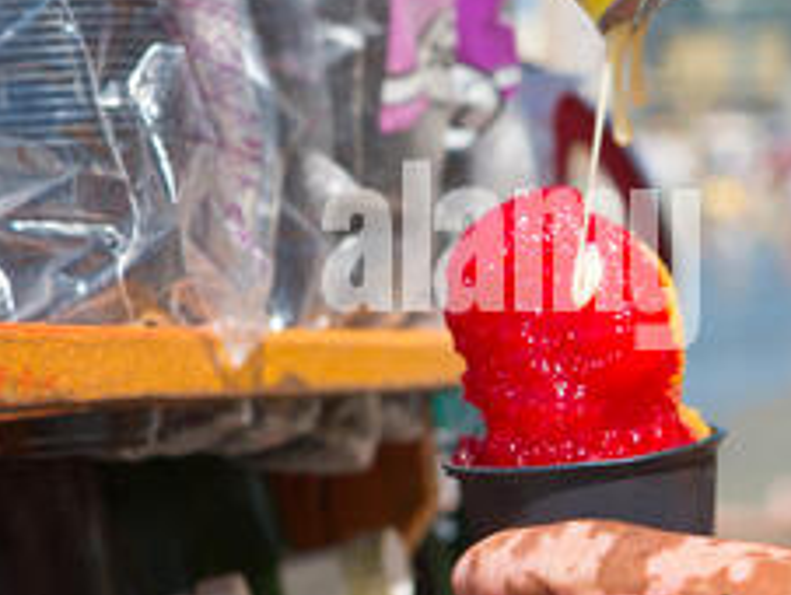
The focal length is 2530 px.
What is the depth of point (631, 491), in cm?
72.5
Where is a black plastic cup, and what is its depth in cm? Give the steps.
Pixel: (596, 491)
Opposite edges: (463, 502), (715, 484)
Size in pixels = sqrt((715 - 463)**2 + (502 - 484)**2) = 253 px
Physical size ~ 7.3 cm
Depth = focal length * physical size / size in pixels = 2530 * 7.3 / 253 = 73.0 cm
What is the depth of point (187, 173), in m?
0.84
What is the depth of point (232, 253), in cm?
85.3
